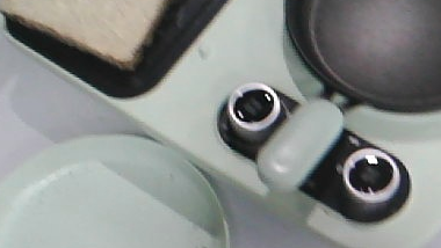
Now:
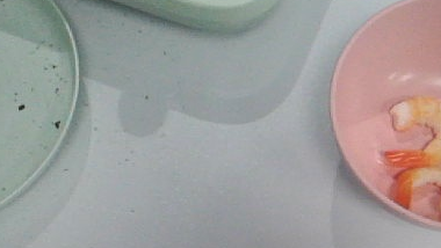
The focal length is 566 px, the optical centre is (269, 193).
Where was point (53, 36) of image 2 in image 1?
[208, 219]
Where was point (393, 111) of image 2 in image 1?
out of view
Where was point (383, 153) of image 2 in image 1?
out of view
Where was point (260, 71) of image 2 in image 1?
out of view
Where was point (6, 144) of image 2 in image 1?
out of view
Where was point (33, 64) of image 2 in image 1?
[187, 243]
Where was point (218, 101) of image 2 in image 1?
out of view
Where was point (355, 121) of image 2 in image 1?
out of view
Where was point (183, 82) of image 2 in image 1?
out of view
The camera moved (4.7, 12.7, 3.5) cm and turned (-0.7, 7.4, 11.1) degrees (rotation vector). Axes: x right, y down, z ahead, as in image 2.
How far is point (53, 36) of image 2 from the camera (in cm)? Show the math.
Same point in image 1: (208, 219)
Lens distortion: small
With the camera's turn undone = (208, 219) rotated by (0.7, -7.4, -11.1) degrees = (139, 231)
Shift in y = 231 − 36 = 195 px
Pixels from centre = 231 − 193 = 38 px
Depth = (focal length × move down − pixels from centre × move ahead) / shift = (566 × 12.7 − 38 × 3.5) / 195 = (7188.2 − 133) / 195 = 7055.2 / 195 = 36.2 cm
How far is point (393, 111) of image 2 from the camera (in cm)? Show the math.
Same point in image 1: out of view, so can't triangulate
Depth ≈ 33.7 cm
